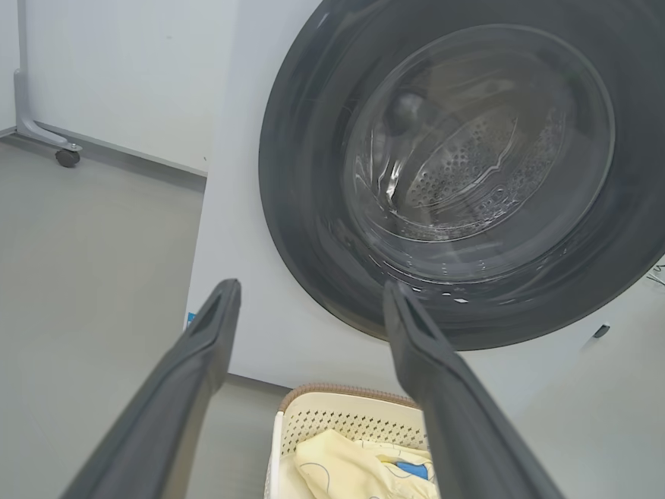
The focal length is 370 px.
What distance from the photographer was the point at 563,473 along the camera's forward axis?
2.350 feet

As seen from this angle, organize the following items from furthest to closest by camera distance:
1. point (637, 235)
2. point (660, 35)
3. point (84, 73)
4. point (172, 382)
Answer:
1. point (84, 73)
2. point (637, 235)
3. point (660, 35)
4. point (172, 382)

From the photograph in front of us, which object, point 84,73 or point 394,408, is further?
point 84,73

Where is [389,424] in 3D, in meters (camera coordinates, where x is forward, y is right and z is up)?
(0.558, 0.080, -0.254)

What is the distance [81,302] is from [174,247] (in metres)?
0.251

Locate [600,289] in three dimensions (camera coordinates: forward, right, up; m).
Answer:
(0.463, 0.320, -0.048)

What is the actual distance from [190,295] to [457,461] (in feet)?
1.660

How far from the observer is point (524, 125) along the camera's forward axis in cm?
43.2

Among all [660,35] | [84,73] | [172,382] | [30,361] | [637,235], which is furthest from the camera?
[84,73]

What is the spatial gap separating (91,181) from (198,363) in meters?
1.130

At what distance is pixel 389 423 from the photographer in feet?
1.827

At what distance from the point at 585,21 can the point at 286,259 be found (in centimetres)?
38.8

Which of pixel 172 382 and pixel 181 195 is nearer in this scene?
pixel 172 382

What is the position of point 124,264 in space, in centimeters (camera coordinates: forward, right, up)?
(76.3, -44.2, -3.3)

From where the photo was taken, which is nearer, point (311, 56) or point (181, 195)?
point (311, 56)

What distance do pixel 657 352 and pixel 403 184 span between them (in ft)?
4.261

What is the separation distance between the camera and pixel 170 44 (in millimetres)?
897

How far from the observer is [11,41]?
842mm

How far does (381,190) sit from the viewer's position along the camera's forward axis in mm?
478

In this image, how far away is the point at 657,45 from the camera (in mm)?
340

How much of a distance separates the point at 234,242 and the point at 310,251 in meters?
0.103

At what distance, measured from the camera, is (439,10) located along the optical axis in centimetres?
33.4

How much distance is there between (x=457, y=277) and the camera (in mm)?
513
